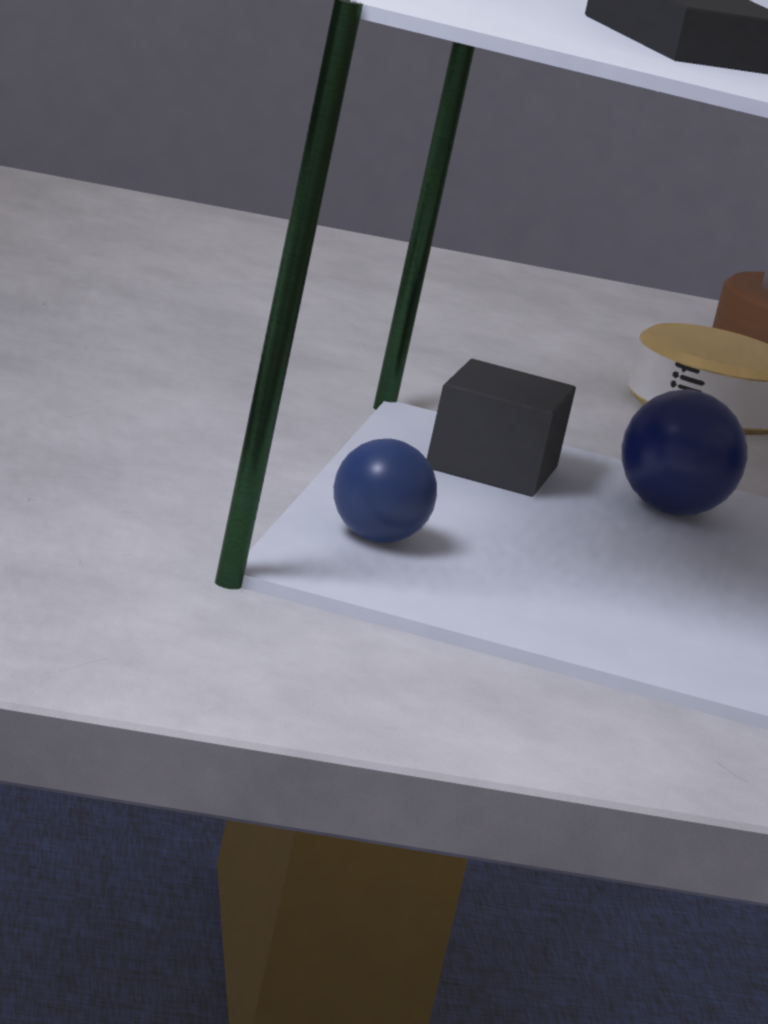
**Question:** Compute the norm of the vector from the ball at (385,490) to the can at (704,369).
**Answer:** 1.2 feet

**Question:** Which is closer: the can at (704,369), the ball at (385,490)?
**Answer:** the ball

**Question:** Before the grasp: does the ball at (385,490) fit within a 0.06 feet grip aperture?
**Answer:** no

